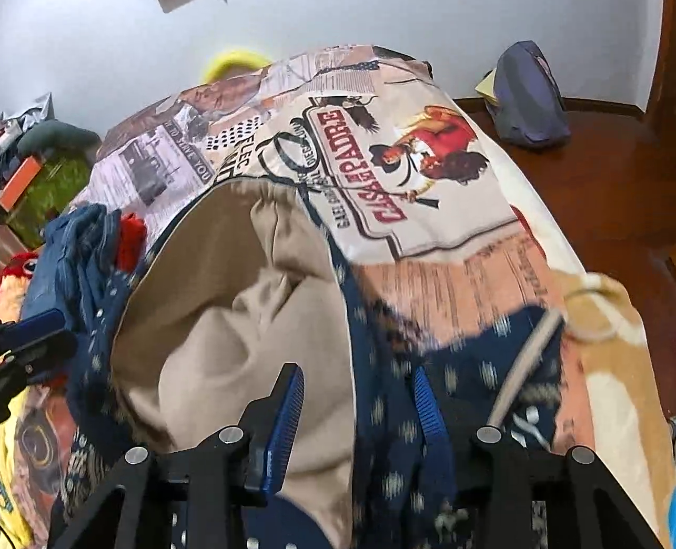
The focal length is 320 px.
the garment seen at [397, 419] distance from lens: 14.7 cm
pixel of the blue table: not in view
